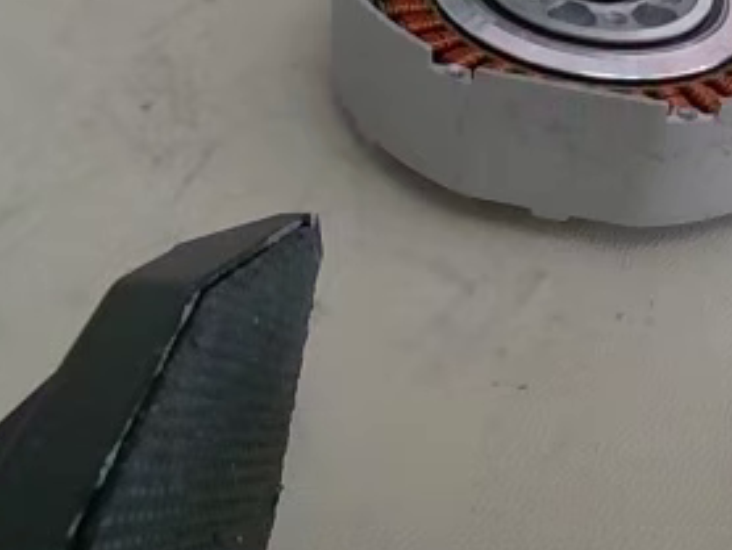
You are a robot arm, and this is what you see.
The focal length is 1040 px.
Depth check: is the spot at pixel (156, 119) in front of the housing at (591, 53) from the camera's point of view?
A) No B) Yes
A) No
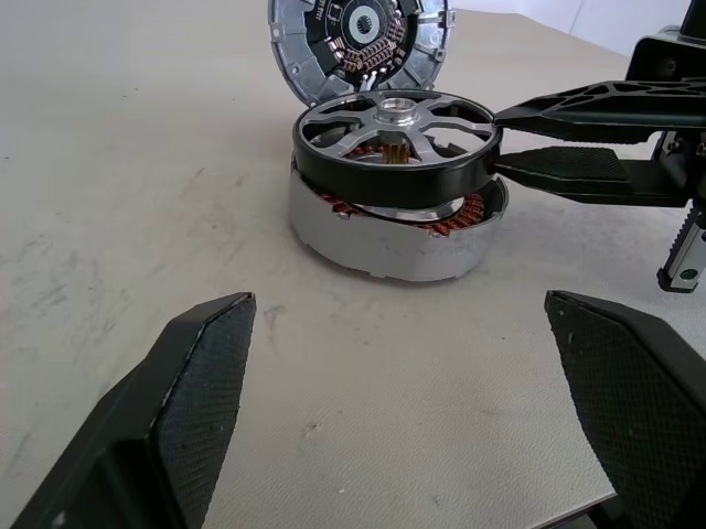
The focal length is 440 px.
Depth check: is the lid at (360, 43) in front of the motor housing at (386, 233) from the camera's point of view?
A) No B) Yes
A) No
